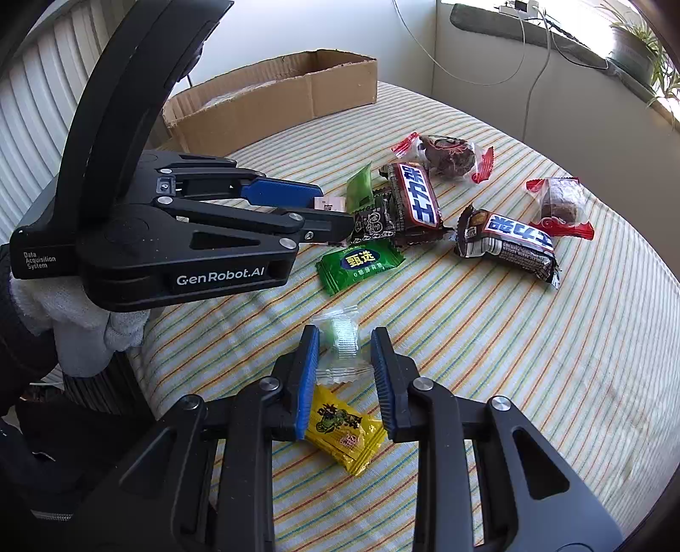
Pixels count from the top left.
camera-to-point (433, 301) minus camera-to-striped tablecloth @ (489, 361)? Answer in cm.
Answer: 2.3
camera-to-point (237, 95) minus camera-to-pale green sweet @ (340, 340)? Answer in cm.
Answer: 8.0
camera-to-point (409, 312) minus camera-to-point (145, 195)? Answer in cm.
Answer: 4.9
